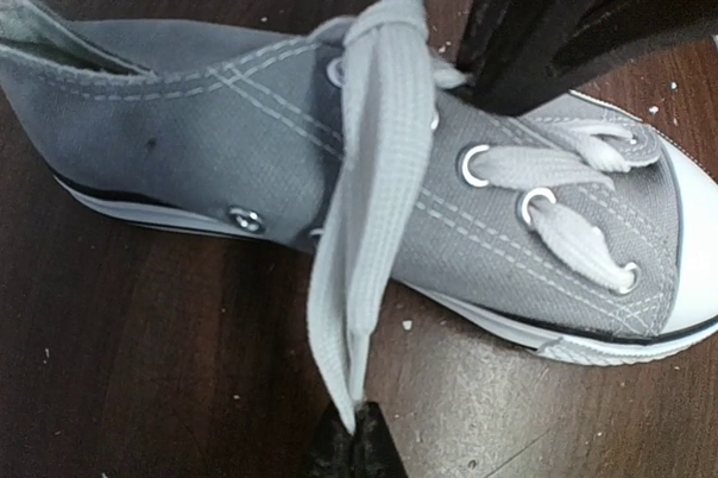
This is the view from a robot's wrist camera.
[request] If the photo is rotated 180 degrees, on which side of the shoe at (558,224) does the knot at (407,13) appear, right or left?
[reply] right
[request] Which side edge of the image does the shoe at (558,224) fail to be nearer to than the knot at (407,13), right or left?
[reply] left
